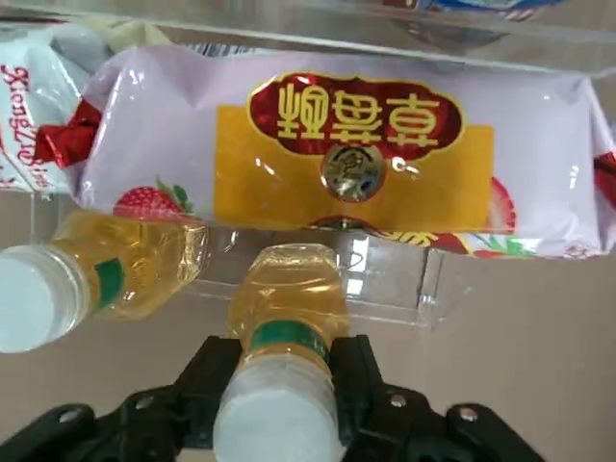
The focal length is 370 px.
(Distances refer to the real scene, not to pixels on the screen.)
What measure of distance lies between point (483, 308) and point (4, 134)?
0.31 metres

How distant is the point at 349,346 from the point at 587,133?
0.10 m

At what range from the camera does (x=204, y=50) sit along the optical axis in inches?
4.75

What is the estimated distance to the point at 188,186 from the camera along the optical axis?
0.359 ft

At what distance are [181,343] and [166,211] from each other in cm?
23.3

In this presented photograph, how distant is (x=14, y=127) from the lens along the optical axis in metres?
0.12

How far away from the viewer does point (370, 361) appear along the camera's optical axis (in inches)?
4.79

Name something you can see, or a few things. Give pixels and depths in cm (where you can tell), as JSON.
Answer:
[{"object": "cap", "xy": [280, 413], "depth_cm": 9.8}, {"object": "slim juice bottle", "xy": [290, 308]}]

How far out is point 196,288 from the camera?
304 millimetres

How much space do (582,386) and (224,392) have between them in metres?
0.33

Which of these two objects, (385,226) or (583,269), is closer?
(385,226)

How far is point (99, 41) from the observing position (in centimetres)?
13.2

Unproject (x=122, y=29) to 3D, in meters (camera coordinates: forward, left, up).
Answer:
(0.136, 0.069, 0.076)

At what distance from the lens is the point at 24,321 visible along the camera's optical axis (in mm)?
140

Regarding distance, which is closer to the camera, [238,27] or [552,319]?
[238,27]

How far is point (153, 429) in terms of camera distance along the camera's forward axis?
0.299ft

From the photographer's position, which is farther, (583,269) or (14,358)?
(14,358)

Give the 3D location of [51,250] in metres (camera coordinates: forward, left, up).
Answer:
(0.150, 0.105, -0.006)
